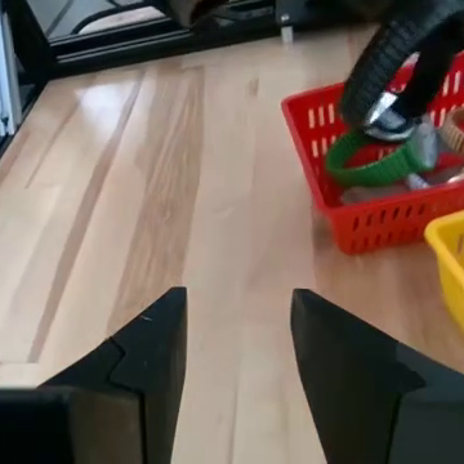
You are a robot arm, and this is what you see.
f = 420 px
**Question:** How long is a straight line from the fingertips to the red tray at (393, 221)?
**Answer:** approximately 15.9 centimeters

